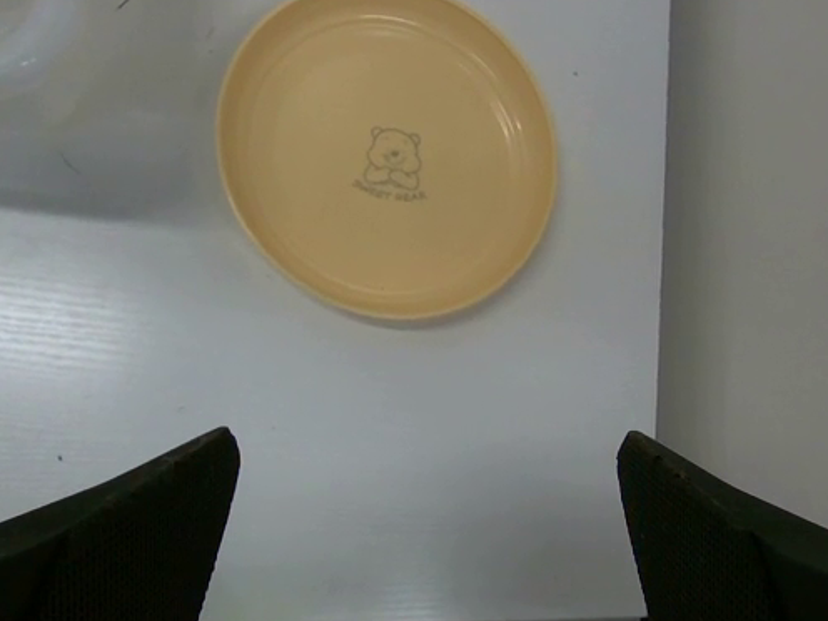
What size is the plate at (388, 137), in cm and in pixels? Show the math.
Actual size ≈ 20.0 cm
Opposite edges: (260, 22), (512, 274)
Apparent size = √((512 - 260)² + (274 - 22)²) = 356 px
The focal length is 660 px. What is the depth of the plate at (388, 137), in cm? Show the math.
Depth = focal length × actual size / apparent size = 660 × 20.0 / 356 = 37.1 cm
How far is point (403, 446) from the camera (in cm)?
38.9
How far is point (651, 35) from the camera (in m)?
0.447
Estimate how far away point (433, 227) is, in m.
0.398
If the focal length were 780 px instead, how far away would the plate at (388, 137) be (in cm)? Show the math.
Depth = focal length × actual size / apparent size = 780 × 20.0 / 356 = 43.8 cm
